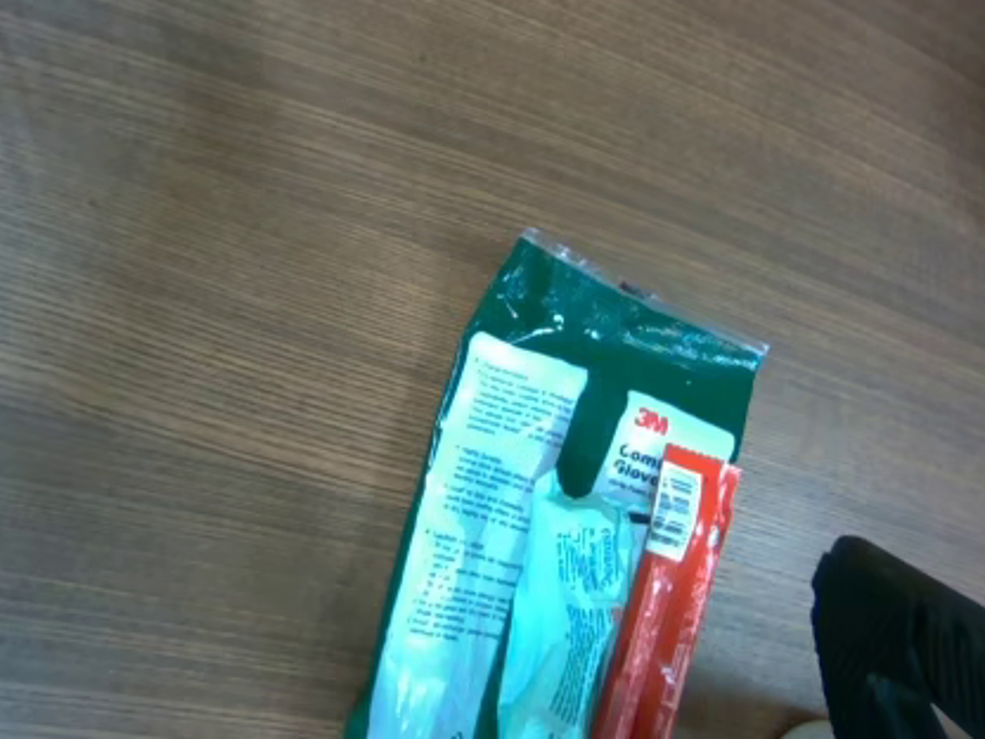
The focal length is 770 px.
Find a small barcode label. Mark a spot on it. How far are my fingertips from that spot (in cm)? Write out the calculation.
Where the fingertips would meet: at (406, 587), depth ≈ 9.5 cm
Small barcode label: at (678, 500), depth ≈ 27.9 cm
Forward = object depth − fingertip depth = 27.9 − 9.5 = 18.4 cm
Right of the fingertips ≈ 9.7 cm
Down from the fingertips ≈ 3.4 cm
Straight-line distance = √(forward² + right² + down²) = √(18.4² + 9.7² + 3.4²) = 21.1 cm
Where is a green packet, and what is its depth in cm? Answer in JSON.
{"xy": [593, 380], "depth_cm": 31.3}
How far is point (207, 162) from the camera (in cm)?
29.0
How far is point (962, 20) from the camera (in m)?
0.400
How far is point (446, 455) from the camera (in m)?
0.294
